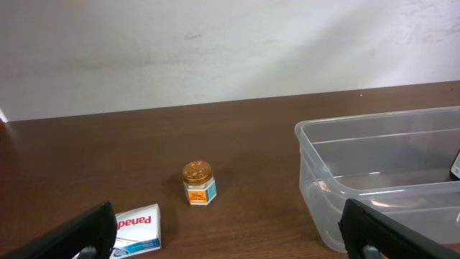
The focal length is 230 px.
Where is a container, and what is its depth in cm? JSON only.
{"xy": [197, 171], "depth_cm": 30.5}
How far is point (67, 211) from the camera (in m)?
0.330
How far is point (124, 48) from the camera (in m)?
0.540
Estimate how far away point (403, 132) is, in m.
0.316
